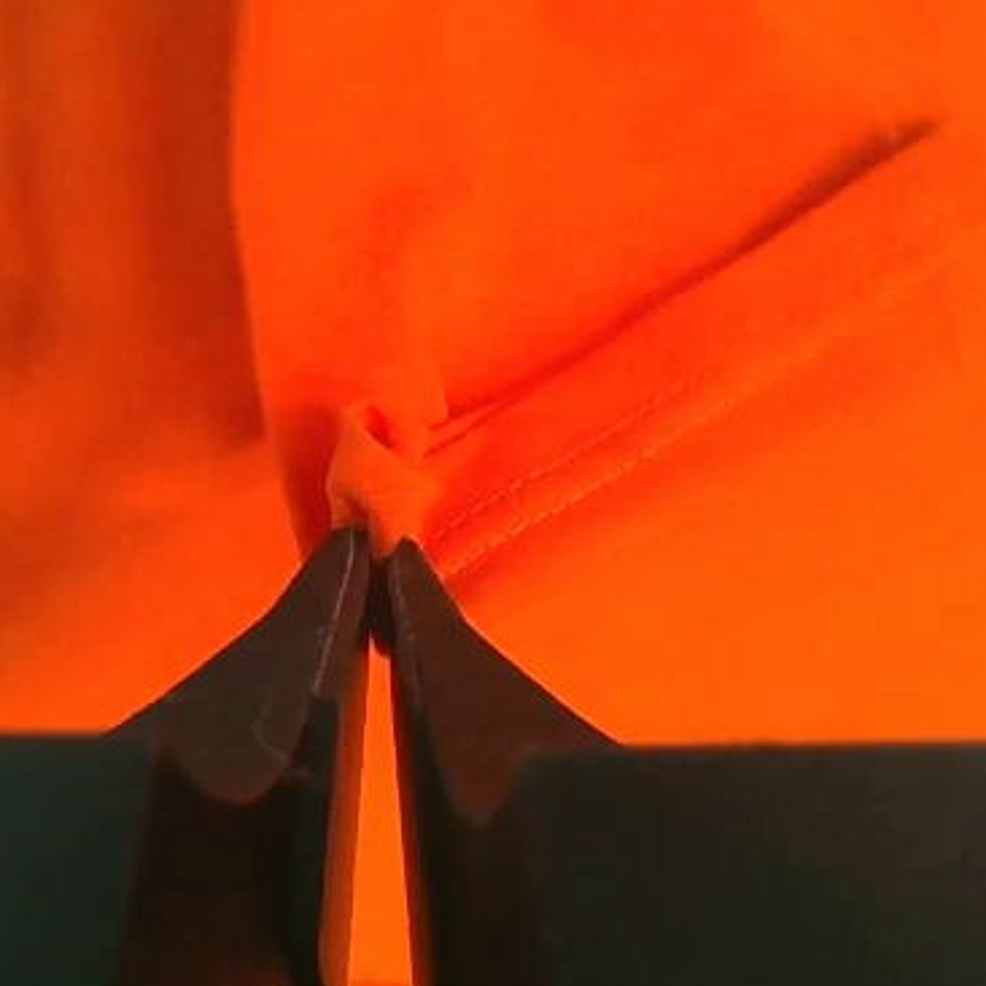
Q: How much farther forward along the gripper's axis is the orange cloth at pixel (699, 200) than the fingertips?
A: 8 centimetres.
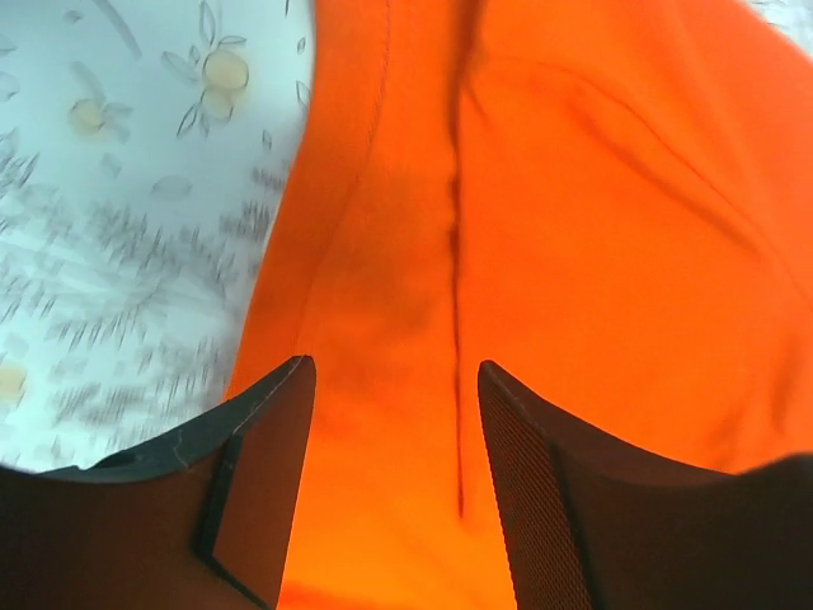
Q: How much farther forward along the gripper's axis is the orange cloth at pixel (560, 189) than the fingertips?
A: 6 centimetres.
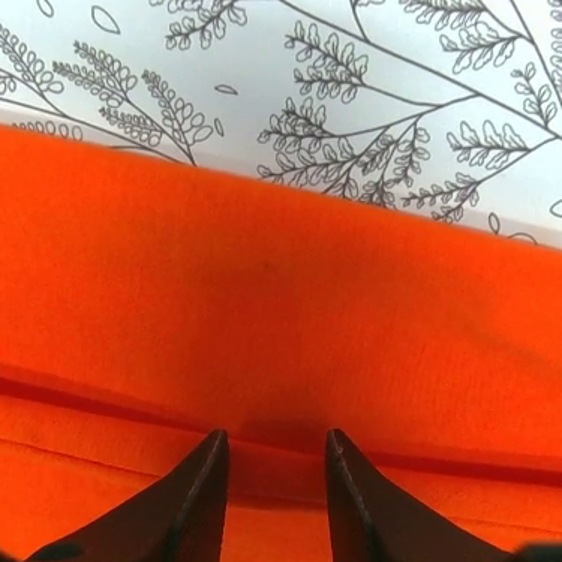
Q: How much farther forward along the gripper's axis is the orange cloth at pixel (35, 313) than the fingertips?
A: 2 centimetres.
